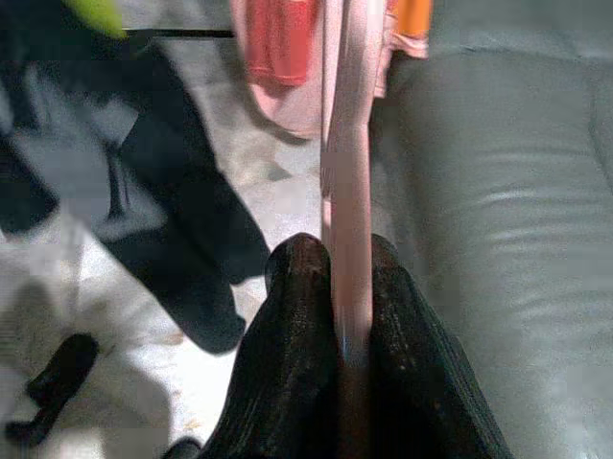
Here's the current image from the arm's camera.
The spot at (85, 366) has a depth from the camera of 0.65 m.
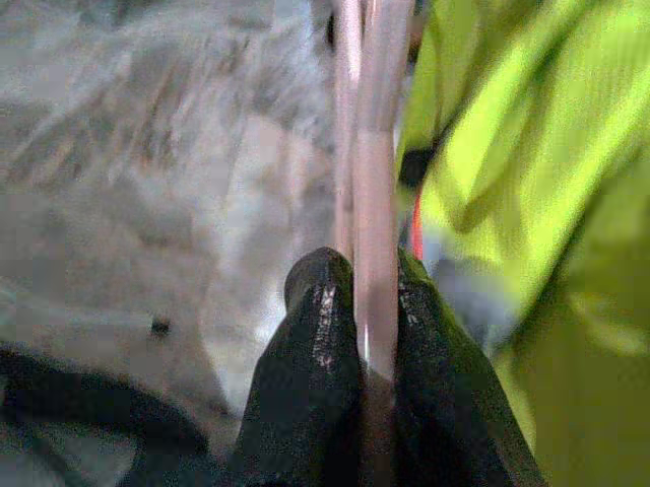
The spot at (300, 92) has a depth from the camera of 1.16 m.
